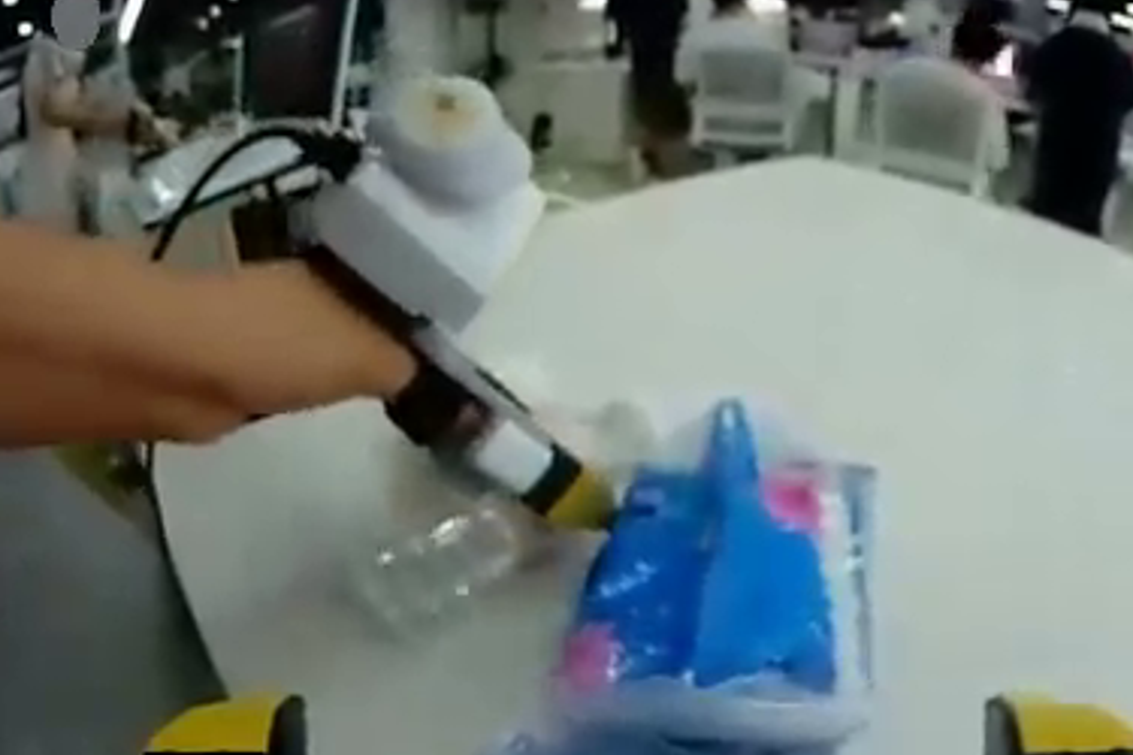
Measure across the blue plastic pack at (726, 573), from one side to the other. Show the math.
True size ~ 10.8 cm
Opposite edges: (600, 554), (866, 595)
Apparent size = sqrt((866 - 600)**2 + (595 - 554)**2) = 269 px
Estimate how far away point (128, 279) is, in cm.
14.2
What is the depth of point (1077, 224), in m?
2.12
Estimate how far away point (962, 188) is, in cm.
215.6
